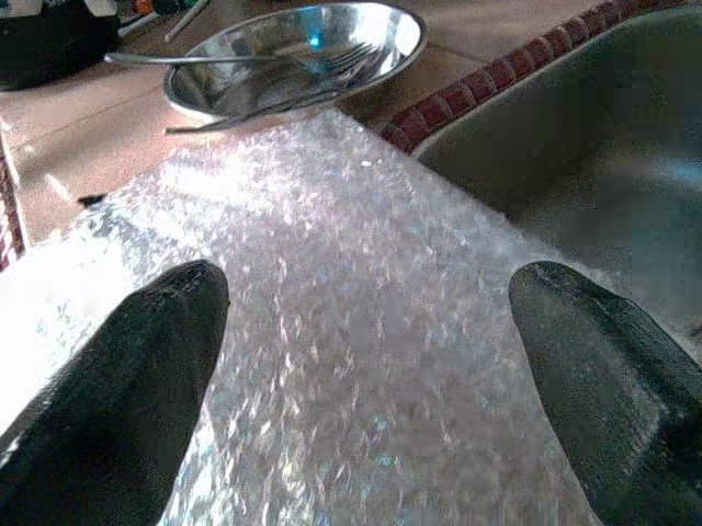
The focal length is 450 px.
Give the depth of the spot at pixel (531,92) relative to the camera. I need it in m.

The camera sees the spot at pixel (531,92) at a depth of 0.304 m.

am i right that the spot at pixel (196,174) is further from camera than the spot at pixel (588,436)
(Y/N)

Y

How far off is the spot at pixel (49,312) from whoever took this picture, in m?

The spot at pixel (49,312) is at a depth of 0.164 m.

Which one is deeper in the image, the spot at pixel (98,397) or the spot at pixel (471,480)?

Of the pair the spot at pixel (471,480) and the spot at pixel (98,397), the one farther out is the spot at pixel (471,480).

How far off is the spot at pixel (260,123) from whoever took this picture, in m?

The spot at pixel (260,123) has a depth from the camera of 0.227 m.

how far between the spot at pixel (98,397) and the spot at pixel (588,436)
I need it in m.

In the real scene, the spot at pixel (98,397) and the spot at pixel (588,436) are separated by 0.074 m, point to point.

